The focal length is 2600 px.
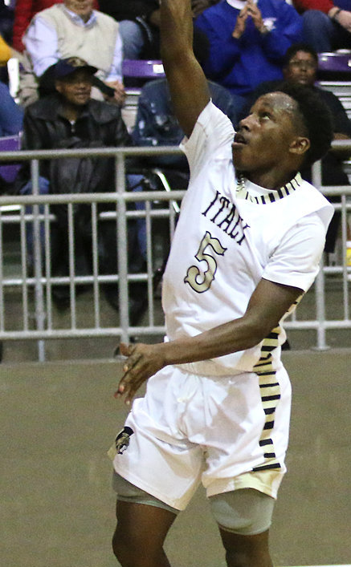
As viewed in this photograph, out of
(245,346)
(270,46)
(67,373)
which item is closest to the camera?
(245,346)

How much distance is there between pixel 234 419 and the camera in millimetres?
8000

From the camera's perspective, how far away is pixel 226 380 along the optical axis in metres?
8.08

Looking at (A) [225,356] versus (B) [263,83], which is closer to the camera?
(A) [225,356]

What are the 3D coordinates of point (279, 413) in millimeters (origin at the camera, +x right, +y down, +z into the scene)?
(332, 413, 8256)

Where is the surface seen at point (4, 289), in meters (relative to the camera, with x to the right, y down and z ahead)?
(-0.96, 0.03, 14.69)

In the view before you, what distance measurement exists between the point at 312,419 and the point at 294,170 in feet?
22.0

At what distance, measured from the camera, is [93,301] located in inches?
591

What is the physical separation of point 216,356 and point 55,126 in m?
8.29

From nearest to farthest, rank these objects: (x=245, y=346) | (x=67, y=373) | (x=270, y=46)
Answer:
(x=245, y=346), (x=67, y=373), (x=270, y=46)

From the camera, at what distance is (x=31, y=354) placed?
15296 mm

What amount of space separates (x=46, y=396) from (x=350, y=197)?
221cm

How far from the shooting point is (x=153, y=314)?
48.8 feet

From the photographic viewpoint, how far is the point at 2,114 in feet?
58.2

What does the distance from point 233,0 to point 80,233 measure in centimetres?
439

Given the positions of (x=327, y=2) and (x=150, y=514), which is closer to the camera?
(x=150, y=514)

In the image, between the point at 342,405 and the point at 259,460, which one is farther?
the point at 342,405

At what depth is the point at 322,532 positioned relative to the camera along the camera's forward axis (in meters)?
14.9

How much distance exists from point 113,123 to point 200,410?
322 inches

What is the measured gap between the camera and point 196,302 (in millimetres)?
8078

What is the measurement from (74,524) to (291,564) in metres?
1.28

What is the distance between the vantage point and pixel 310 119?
27.0 feet

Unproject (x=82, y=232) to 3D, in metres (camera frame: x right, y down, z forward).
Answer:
(-0.53, -0.29, 14.74)
